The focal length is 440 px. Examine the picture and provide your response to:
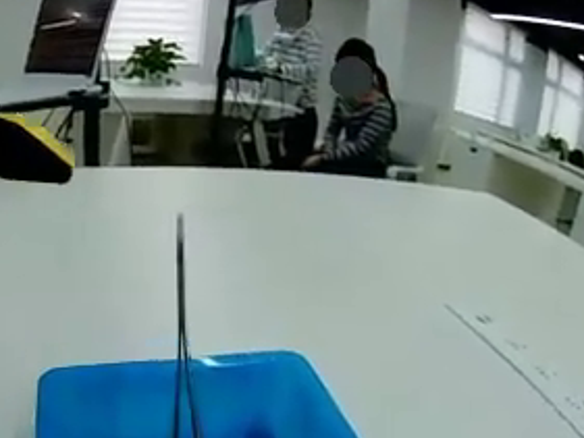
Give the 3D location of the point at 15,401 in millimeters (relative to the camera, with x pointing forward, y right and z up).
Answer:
(186, -145, -96)

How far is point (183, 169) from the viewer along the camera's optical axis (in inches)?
27.47

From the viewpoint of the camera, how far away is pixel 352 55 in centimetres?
205.2

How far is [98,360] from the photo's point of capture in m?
0.24

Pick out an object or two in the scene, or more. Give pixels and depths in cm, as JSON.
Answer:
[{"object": "strip", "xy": [560, 403], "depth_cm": 28.2}]

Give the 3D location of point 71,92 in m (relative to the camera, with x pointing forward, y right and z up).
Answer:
(0.650, -0.354, 0.225)

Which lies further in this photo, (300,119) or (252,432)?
(300,119)

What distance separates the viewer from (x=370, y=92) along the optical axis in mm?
2057

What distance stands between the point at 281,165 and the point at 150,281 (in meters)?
2.07

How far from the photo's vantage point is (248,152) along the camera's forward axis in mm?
2342

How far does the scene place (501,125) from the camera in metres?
5.25

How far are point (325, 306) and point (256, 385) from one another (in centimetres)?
16.7

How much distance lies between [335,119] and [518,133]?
13.531 ft

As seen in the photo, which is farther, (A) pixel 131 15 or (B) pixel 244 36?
(A) pixel 131 15

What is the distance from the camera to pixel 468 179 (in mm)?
3023

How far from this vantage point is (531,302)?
0.46 metres

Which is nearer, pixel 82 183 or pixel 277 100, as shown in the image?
pixel 82 183

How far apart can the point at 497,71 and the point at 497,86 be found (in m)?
0.19
